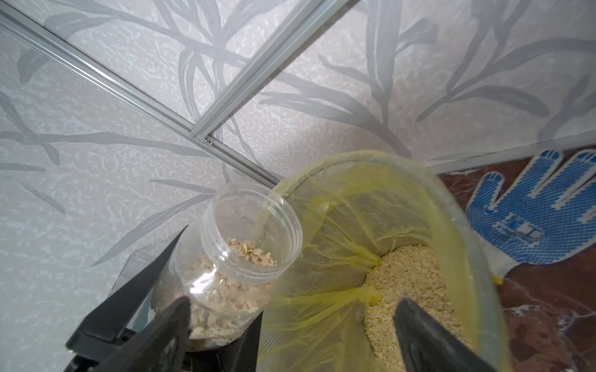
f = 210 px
Q: how much to nudge the hand left or right for the yellow-lined bucket seen at (474,258)
Roughly is fine.
A: Right: 11 centimetres.
Q: With 6 centimetres more along my pointing direction, would I still be short of the yellow-lined bucket seen at (474,258)? Reply YES or NO.
A: NO.
